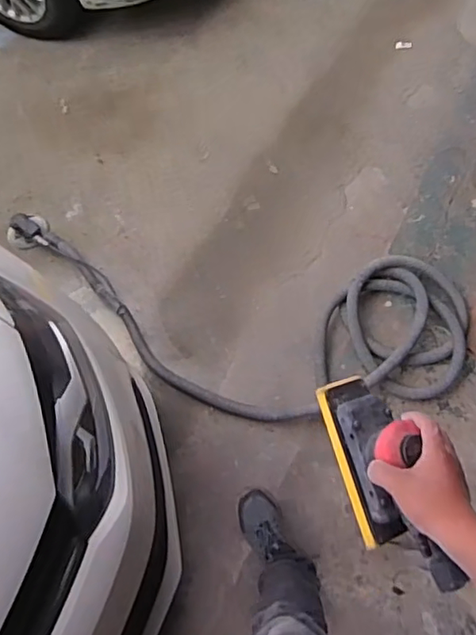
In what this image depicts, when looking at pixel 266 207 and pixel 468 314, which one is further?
pixel 266 207

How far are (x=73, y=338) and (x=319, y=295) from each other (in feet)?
2.626

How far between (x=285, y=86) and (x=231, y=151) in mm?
452

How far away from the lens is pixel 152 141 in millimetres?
2470

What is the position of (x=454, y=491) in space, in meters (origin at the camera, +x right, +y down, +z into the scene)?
(0.211, 0.169, 0.525)

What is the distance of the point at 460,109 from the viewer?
204.3 centimetres

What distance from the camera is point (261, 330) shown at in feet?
5.861

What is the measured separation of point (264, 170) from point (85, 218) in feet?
2.419

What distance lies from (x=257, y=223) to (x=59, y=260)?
763 millimetres

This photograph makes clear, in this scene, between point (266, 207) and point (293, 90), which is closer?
point (266, 207)

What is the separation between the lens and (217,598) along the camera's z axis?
4.654ft

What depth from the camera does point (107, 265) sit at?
2.122m

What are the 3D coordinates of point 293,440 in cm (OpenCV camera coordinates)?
(15.5, 33.8, 153.3)

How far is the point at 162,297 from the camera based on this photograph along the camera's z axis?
2.031 metres

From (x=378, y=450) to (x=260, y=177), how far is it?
1.722m

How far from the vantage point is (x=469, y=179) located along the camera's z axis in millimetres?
1849

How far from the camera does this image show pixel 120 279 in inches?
82.27

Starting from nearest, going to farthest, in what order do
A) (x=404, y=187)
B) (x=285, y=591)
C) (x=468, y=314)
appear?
1. (x=285, y=591)
2. (x=468, y=314)
3. (x=404, y=187)

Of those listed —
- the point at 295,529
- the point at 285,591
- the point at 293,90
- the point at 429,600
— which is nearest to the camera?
the point at 285,591

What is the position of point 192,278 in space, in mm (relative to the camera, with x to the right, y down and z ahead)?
(-162, -144, 2050)

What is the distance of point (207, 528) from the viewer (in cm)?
151.9

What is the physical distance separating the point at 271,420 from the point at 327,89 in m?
1.529

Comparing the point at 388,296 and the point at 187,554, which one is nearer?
the point at 187,554
